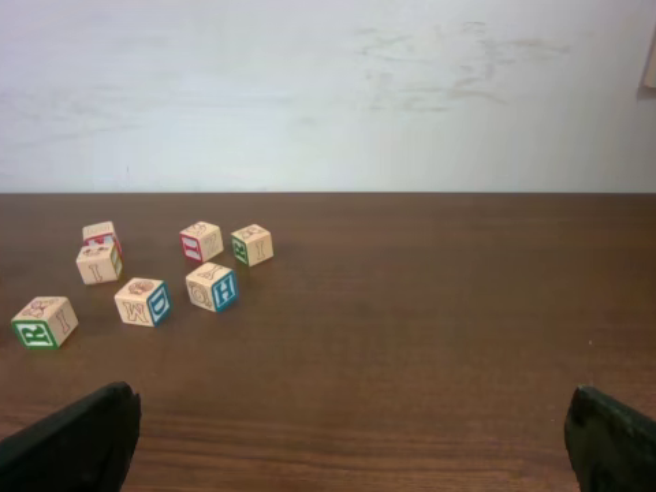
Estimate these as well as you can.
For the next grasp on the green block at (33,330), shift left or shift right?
left
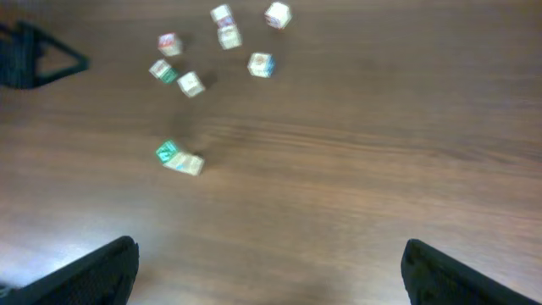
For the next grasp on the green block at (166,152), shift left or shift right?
left
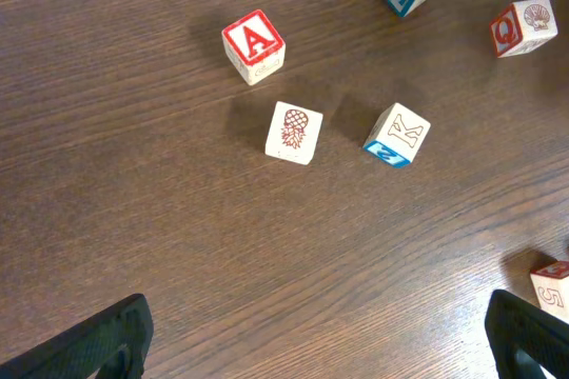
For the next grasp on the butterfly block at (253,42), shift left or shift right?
left
